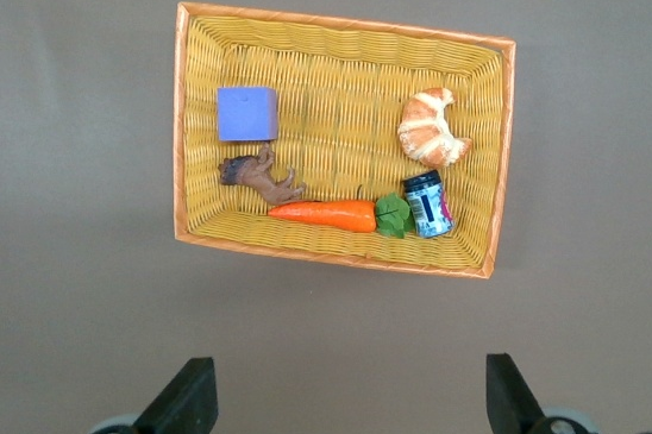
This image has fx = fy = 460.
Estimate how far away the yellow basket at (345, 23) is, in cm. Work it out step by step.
Physical size ≈ 39.8 cm
Edges: (174, 124), (508, 159)
Apparent size = √((508 − 174)² + (159 − 124)²) = 336 px
Distance = focal length × physical size / apparent size = 460 × 39.8 / 336 = 54.5 cm
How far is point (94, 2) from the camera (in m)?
0.593
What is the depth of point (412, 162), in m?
0.605
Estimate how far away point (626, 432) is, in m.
0.645
